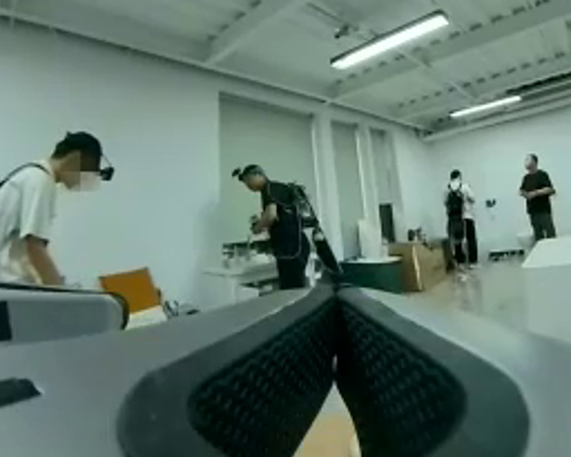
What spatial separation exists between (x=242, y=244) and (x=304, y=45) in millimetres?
2133

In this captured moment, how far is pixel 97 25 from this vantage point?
2.320 meters

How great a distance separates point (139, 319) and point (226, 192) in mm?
1539

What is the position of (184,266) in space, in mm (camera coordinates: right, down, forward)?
(-883, 346, 3060)

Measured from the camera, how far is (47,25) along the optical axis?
2.236 meters

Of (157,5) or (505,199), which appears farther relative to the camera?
(505,199)

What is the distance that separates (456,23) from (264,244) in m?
3.081

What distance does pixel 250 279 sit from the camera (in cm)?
290.8

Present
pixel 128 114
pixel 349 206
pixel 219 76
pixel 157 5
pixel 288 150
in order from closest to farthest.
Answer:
pixel 157 5 → pixel 128 114 → pixel 219 76 → pixel 288 150 → pixel 349 206

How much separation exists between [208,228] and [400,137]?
3.577 metres

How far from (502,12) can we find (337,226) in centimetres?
321.5

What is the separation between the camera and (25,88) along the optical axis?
7.229 feet

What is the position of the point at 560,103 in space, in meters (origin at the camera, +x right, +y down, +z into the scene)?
(3.991, -1.585, 3.690)

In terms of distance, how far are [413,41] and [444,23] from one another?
107.0cm

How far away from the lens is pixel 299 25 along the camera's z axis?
267.1 centimetres

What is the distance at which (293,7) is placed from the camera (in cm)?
207.9

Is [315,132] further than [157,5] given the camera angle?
Yes

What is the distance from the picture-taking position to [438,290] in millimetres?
4326

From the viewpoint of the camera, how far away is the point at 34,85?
2.246 metres

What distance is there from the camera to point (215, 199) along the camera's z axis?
3.305 metres

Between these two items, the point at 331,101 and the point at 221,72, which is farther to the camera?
the point at 331,101

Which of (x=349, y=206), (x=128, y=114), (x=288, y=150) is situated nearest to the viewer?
(x=128, y=114)

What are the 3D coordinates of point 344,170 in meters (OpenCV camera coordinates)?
(0.831, -0.801, 4.716)
